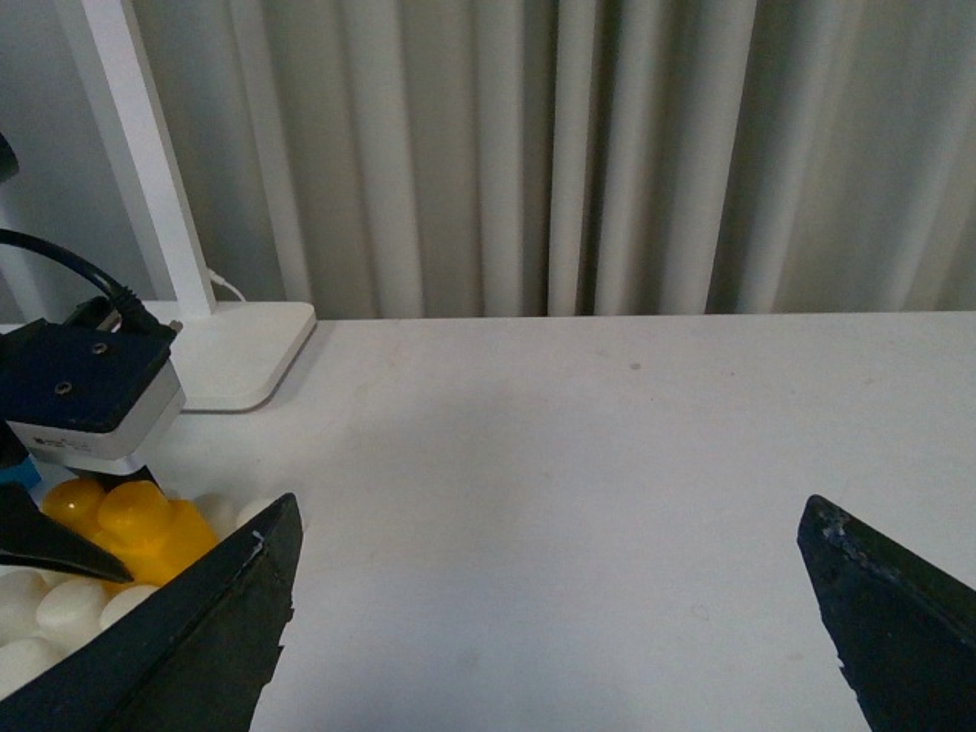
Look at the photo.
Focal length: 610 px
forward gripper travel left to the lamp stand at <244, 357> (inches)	13.2
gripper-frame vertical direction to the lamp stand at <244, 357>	down
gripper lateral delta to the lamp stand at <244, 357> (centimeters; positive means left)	+19.8
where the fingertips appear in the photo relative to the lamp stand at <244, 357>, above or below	below
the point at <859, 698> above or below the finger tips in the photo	below
